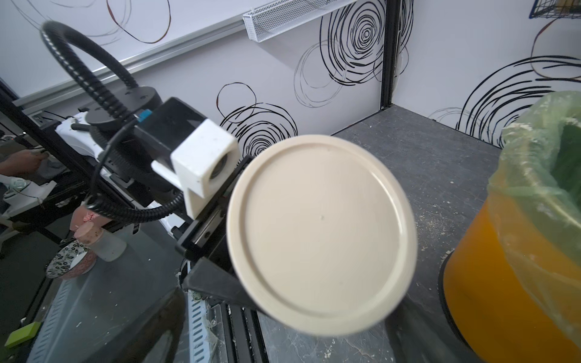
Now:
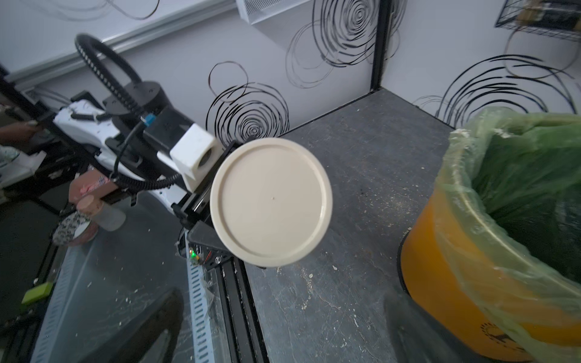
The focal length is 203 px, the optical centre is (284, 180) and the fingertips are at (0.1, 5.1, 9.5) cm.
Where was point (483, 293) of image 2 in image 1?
out of view
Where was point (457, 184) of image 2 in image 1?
[535, 185]
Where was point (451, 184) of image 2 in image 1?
[527, 185]
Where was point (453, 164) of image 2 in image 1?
[522, 161]
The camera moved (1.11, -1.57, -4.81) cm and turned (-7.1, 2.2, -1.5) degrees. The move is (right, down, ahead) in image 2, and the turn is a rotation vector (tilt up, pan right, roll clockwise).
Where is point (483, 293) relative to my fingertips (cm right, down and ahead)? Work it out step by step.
Match in image 1: out of view, so can't triangulate
Estimated depth: about 19.9 cm
Right of the camera: about 19.6 cm
Down from the camera: about 10.4 cm
Offset = (right, down, depth) - fingertips = (19.6, 10.4, 19.9) - (0.1, 5.1, 9.5) = (19.5, 5.3, 10.4) cm
Between the fingers? no
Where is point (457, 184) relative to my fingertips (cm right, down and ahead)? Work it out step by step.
Match in image 1: (535, 185)
Lens distortion: small
Corrected for the turn = (535, 185) rotated by (7.1, -2.2, 1.5) degrees = (517, 166)
Shift in x = 517 - 457 = 60 px
Pixels from centre = 517 - 284 = 233 px
Depth = (focal length * move right - pixels from centre * move ahead) / shift = (203 * 1.11 - 233 * (-4.81)) / 60 = (225.33 - (-1120.73)) / 60 = 1346.06 / 60 = 22.4 cm
Right of the camera = (x - centre x) * depth / focal length = (457 - 284) * 22.4 / 203 = 19.1 cm
Down from the camera = (y - centre y) * depth / focal length = (184 - 180) * 22.4 / 203 = 0.4 cm
Offset = (right, down, depth) - fingertips = (19.1, 0.4, 22.4) - (0.1, 5.1, 9.5) = (19.0, -4.7, 12.9) cm
Between the fingers? no
